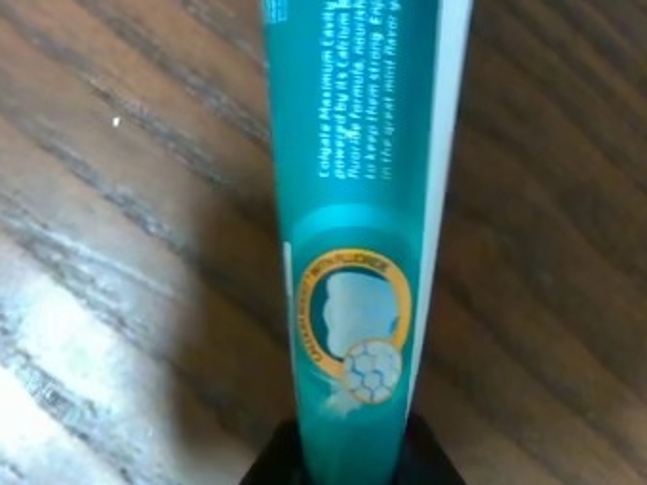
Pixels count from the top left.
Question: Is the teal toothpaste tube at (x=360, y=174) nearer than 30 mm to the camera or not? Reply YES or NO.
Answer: NO.

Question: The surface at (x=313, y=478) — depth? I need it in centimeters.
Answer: Looks like 7.9 cm.

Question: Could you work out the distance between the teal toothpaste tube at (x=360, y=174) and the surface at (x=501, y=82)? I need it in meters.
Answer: About 0.037 m.

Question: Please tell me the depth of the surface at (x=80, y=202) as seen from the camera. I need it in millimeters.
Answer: I'd estimate 90 mm.

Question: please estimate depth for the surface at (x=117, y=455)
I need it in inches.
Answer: Around 3.8 in.

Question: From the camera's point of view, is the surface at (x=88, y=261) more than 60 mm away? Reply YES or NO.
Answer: YES.

